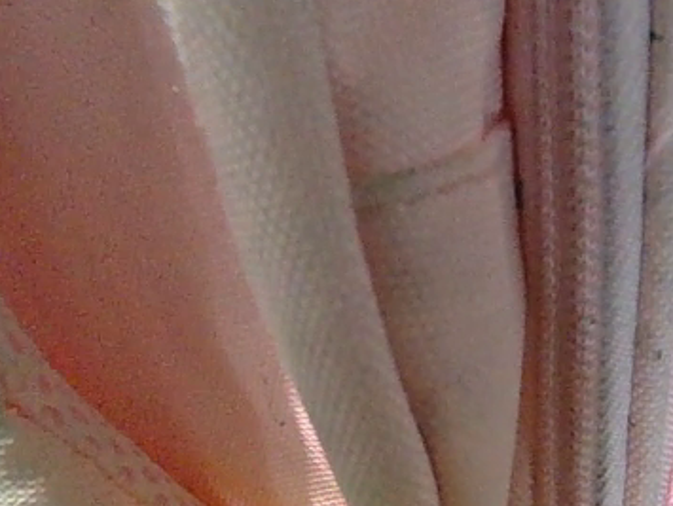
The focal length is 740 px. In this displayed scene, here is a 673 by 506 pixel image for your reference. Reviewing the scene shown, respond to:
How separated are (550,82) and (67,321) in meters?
0.069

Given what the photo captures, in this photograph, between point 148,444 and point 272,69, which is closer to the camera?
point 272,69

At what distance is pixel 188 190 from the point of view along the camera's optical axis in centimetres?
9.5

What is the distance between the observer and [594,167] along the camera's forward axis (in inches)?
3.36

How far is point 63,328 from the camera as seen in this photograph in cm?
10.3

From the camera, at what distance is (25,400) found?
89 millimetres

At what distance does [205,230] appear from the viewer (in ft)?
0.314

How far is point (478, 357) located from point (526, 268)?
1.7cm

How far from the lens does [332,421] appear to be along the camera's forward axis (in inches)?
2.78

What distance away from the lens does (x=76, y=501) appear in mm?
90

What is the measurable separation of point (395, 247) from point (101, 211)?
4.4 cm

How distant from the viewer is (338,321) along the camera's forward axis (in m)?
0.068

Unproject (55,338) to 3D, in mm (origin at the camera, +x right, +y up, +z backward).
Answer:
(-37, -12, -103)

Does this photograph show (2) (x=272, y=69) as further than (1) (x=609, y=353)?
No

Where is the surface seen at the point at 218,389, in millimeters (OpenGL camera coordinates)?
(-16, -19, -103)

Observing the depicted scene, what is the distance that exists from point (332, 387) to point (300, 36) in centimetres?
3.1

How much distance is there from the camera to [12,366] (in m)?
0.089

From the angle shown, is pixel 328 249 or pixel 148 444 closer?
pixel 328 249

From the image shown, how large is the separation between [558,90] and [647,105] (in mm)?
12

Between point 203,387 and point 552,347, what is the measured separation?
4.8cm

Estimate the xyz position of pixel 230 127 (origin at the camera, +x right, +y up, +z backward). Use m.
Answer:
(-0.009, 0.010, -0.066)
